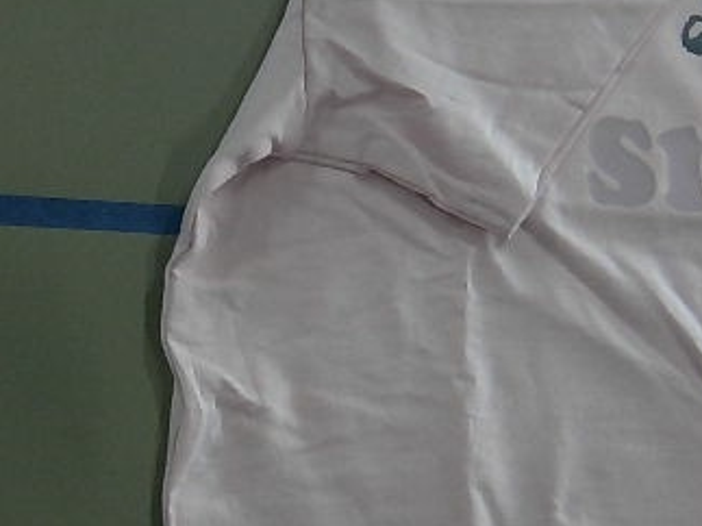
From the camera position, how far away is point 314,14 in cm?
35.7

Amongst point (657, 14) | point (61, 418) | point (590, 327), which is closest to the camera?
point (61, 418)

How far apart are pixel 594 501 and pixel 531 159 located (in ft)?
0.389

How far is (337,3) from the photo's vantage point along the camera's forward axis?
1.182 feet

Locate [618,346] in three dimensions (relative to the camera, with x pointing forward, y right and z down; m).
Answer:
(0.349, 0.091, 0.029)

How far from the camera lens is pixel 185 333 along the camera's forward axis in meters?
0.317

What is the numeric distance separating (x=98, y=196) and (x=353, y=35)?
106mm

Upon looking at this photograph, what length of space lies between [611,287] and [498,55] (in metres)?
0.092

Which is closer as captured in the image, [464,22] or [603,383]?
[603,383]

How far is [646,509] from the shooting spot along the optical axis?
33.6 cm

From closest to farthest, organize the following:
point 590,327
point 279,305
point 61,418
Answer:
point 61,418 → point 279,305 → point 590,327

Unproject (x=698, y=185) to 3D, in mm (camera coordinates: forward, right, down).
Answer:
(372, 125, -28)

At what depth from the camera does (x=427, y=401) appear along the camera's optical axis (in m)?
0.329

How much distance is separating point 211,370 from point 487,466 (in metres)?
0.095

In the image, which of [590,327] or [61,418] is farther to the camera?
[590,327]

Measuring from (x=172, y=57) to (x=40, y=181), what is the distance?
0.062m

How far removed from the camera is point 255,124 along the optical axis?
34.1cm

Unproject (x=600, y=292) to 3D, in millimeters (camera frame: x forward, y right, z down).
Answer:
(352, 86, 10)

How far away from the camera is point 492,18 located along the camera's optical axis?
37.2 centimetres

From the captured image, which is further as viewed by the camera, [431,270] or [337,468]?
[431,270]

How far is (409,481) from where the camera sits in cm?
32.1

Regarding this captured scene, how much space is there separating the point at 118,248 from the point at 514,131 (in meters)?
0.144

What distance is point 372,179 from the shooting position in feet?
1.134
